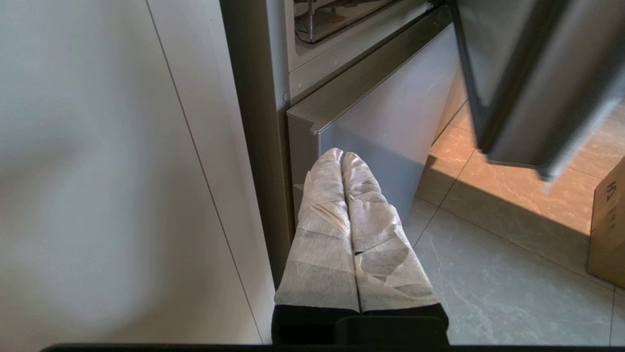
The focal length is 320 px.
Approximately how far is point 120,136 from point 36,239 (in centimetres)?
10.0

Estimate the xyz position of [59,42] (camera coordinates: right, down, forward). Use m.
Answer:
(-0.157, -0.086, 0.204)

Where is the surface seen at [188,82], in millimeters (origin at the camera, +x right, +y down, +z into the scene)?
(-108, -86, 289)

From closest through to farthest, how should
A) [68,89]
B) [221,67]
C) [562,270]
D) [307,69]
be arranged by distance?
[68,89] < [221,67] < [307,69] < [562,270]

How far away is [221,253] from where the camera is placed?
1.512ft

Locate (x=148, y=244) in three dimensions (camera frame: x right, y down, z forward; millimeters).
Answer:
(-171, 69, 343)

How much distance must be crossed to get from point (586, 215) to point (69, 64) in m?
1.642

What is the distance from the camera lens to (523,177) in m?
1.402

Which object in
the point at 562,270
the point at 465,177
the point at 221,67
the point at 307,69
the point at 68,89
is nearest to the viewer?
the point at 68,89

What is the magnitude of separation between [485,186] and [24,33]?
1.500 m

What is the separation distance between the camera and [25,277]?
0.255 meters

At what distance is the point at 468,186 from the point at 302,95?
3.906 feet

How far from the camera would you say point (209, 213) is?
1.298 feet

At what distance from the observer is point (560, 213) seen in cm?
126.1

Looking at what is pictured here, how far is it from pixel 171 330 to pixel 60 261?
0.236 meters

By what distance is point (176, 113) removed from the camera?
29.4cm

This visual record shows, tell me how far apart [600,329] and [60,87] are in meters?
1.378

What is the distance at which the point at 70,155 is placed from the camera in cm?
24.0

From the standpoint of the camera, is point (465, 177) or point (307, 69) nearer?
point (307, 69)

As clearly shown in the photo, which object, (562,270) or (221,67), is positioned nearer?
(221,67)

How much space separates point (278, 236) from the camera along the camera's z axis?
0.577m

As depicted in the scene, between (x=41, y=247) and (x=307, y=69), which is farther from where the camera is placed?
(x=307, y=69)

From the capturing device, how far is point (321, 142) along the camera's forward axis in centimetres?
36.8
